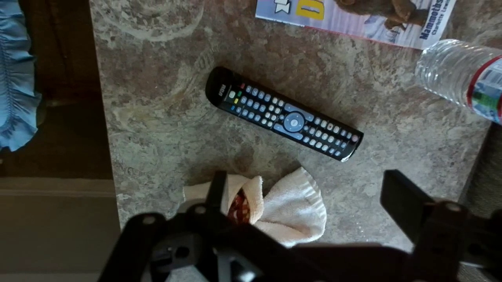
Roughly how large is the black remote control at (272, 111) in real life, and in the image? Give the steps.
Real span ≈ 21.4 cm
Edge pixels: (206, 80), (356, 151)
Apparent span = √((356 − 206)² + (151 − 80)²) = 166 px
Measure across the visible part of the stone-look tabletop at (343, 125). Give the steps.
Real span ≈ 52.6 cm
Edge pixels: (104, 106), (484, 137)
Apparent span = √((484 − 104)² + (137 − 106)²) = 381 px
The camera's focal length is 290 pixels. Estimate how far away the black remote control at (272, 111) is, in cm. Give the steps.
Depth = focal length × real span / apparent span = 290 × 21.4 / 166 = 37.4 cm
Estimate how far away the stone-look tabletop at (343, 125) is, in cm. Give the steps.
Depth = focal length × real span / apparent span = 290 × 52.6 / 381 = 40.0 cm
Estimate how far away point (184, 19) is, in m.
0.325
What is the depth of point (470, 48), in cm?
29.7
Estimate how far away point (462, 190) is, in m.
0.450
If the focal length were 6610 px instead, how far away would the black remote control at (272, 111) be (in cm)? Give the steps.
Depth = focal length × real span / apparent span = 6610 × 21.4 / 166 = 852.1 cm
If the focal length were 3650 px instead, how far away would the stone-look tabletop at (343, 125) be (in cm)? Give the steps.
Depth = focal length × real span / apparent span = 3650 × 52.6 / 381 = 503.9 cm
